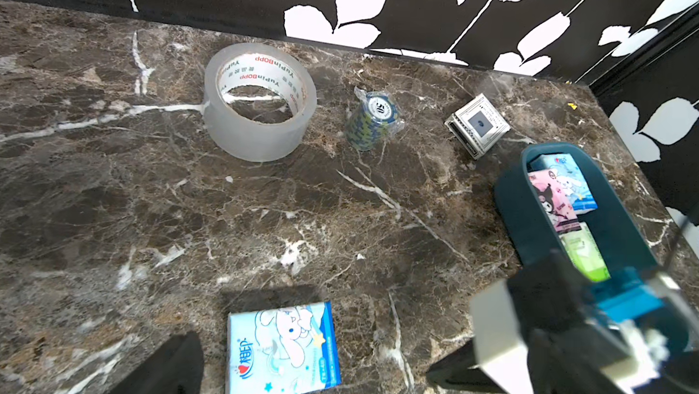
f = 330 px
Query: Where does the blue pack @ [284, 344] sit laterally compared with the fingertips (centimeters)?
Result: Looks like 6.0 centimeters to the left.
Query: how far away is the blue pack @ [284, 344] from the camera in this shot
Give it in centimeters.
Result: Looks like 22.4 centimeters.
